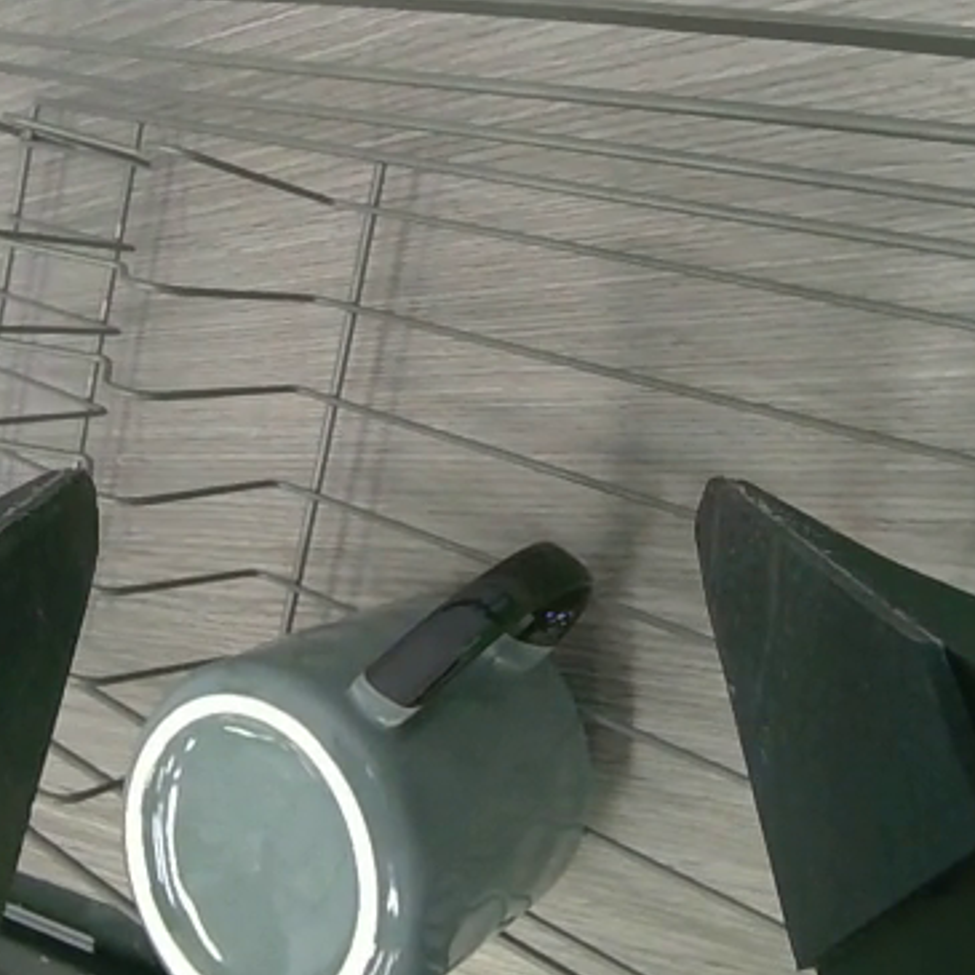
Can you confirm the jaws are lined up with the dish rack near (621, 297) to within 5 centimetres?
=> No.
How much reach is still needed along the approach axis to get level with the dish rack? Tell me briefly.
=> Approx. 12.6 centimetres.
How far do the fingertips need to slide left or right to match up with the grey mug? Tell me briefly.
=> For the grey mug: 1.3 centimetres left.
